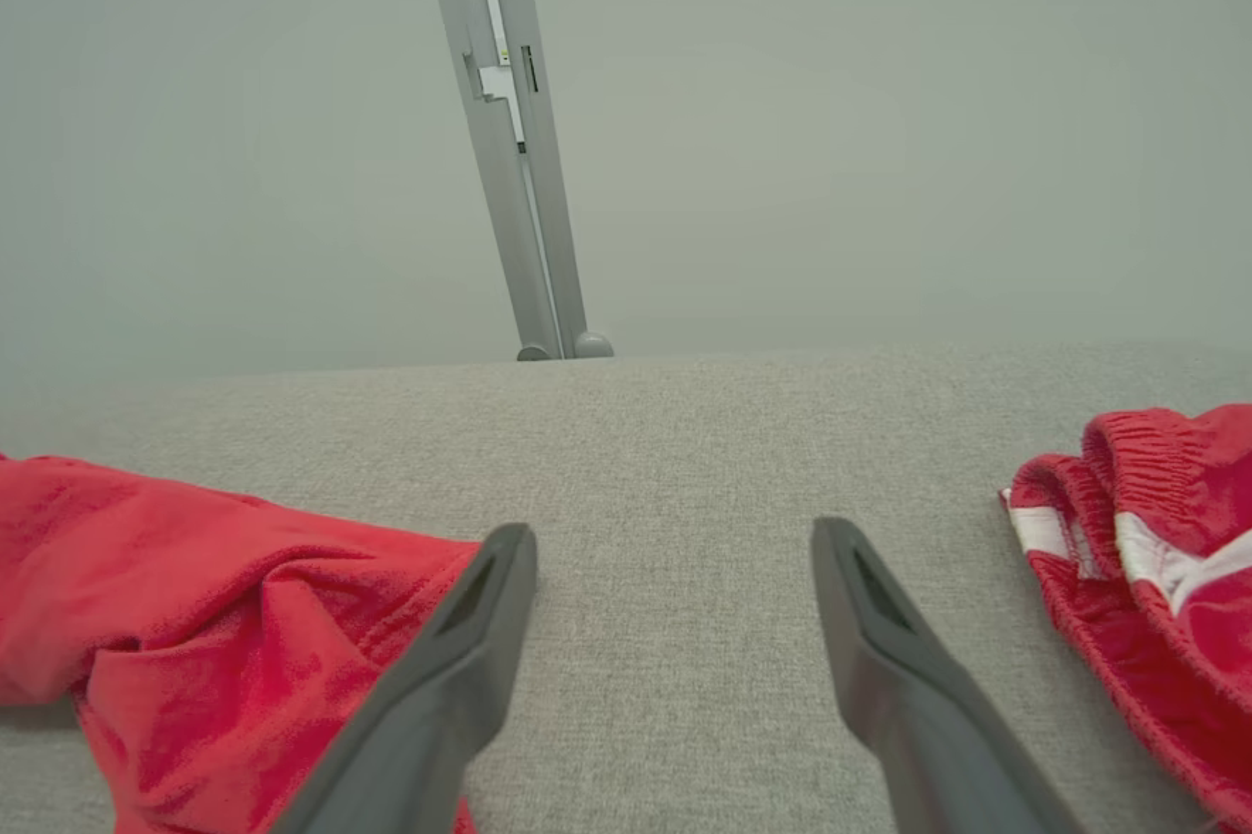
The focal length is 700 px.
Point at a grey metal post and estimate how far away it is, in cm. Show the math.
Position in the image: (514, 164)
Endpoints: (480, 176), (559, 159)
Span in pixels = √((559 − 480)² + (176 − 159)²) = 81 px
Real span ≈ 7.4 cm
Distance from the camera = focal length × real span ÷ span in pixels = 700 × 7.4 ÷ 81 = 64.0 cm
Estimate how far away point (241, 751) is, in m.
0.167
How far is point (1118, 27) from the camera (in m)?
0.519
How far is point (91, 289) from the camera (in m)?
0.747
